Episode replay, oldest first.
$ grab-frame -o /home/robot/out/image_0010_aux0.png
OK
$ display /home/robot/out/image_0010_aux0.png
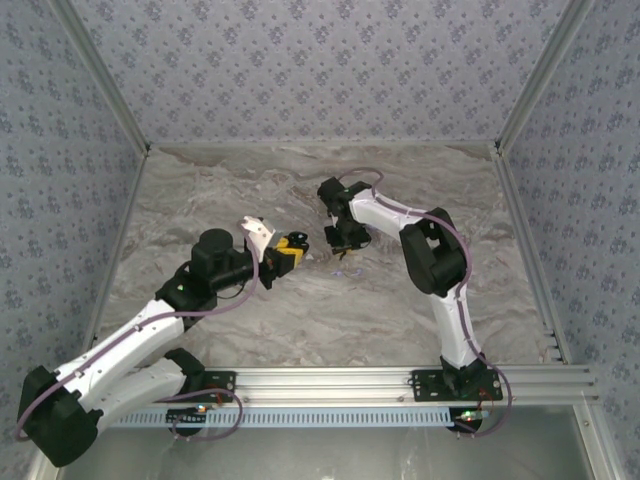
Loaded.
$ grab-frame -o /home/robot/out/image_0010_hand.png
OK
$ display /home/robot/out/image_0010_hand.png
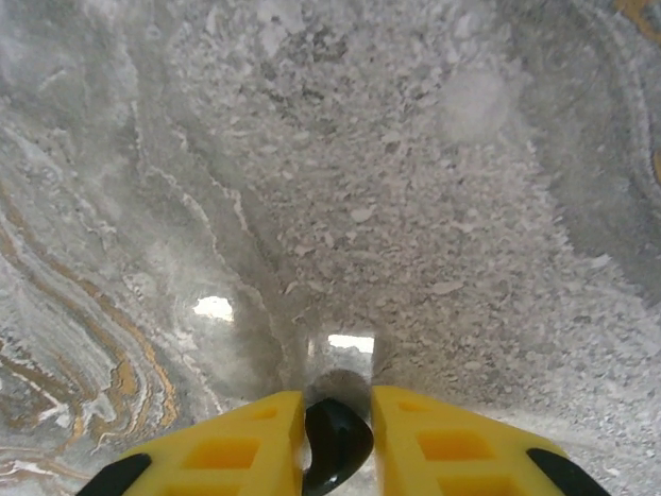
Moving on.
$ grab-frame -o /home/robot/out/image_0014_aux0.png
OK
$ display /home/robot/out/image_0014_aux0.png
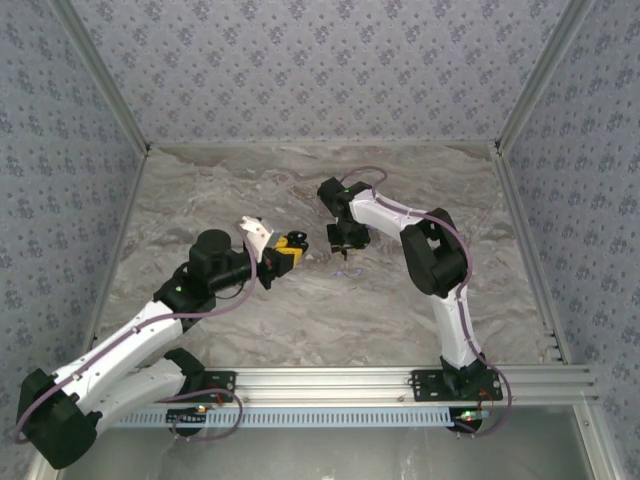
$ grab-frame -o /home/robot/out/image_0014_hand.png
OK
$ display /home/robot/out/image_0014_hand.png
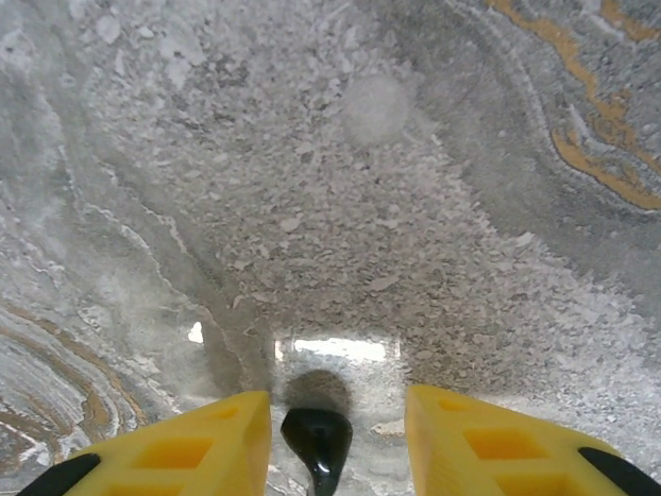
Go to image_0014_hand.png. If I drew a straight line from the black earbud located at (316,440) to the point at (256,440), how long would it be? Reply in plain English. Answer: Straight line: 18 millimetres.
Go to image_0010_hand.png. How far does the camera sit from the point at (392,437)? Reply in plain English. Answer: I'd estimate 70 millimetres.
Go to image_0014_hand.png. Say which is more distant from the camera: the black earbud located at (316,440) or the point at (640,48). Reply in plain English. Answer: The black earbud located at (316,440) is further away.
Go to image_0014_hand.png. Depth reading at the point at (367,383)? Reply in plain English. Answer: Looks like 96 millimetres.
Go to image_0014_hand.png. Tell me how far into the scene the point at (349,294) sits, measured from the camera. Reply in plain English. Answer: Maybe 88 millimetres.
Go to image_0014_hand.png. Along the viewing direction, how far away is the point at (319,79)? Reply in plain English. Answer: It's 73 millimetres away.
